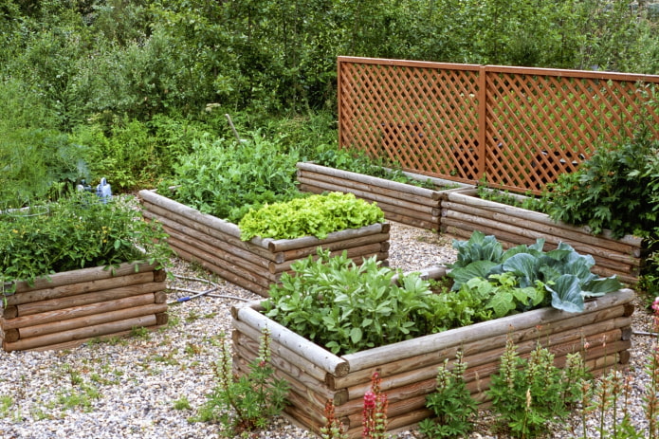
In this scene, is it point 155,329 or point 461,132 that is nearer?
point 155,329

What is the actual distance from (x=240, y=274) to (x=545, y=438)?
10.2 ft

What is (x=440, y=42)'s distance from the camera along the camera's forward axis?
11023 millimetres

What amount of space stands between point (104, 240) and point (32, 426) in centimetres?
149

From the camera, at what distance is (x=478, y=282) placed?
4.59 m

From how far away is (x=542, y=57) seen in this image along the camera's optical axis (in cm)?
1138

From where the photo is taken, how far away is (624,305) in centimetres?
465

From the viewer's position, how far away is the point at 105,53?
1187 centimetres

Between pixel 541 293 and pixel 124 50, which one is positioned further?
pixel 124 50

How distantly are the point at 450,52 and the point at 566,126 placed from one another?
414 cm

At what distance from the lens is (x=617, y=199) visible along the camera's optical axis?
5941 mm

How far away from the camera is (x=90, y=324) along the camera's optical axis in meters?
5.21

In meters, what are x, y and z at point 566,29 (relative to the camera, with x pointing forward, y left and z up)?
(11.59, -3.52, 2.81)

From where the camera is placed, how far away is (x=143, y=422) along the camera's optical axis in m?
4.16

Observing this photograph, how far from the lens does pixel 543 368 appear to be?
401 centimetres

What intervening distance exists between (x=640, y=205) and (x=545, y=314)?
6.61ft

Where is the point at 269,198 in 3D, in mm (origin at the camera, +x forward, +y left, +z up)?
(6664, 510, 178)

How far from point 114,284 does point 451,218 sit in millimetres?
3609

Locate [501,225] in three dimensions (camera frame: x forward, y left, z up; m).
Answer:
(7.10, -1.56, -0.05)

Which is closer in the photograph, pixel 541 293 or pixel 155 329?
pixel 541 293

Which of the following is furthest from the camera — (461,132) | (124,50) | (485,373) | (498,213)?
(124,50)

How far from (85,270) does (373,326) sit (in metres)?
2.18

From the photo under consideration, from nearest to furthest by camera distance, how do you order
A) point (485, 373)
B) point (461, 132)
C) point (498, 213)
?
point (485, 373) < point (498, 213) < point (461, 132)
